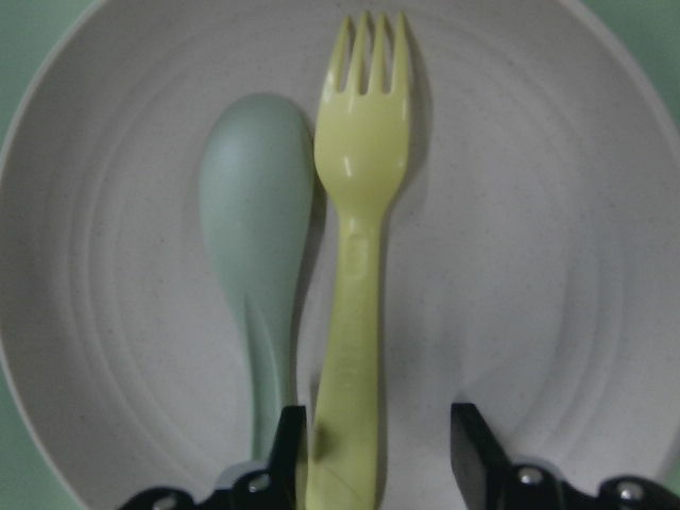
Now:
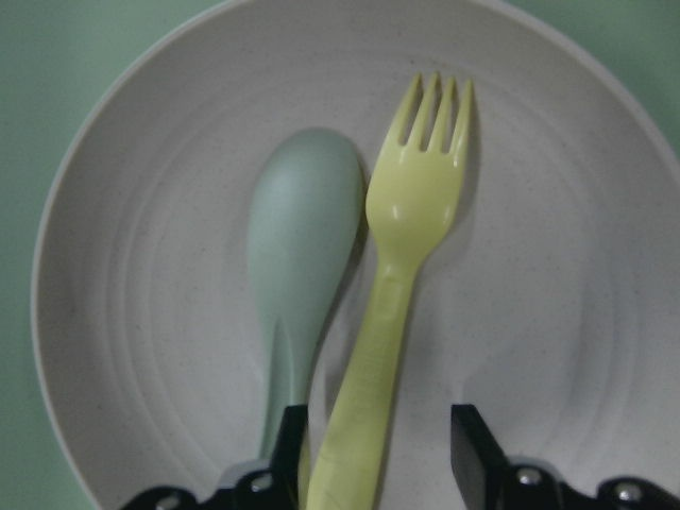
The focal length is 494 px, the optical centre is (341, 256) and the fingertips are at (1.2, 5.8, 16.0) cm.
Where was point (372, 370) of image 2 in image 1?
[353, 334]
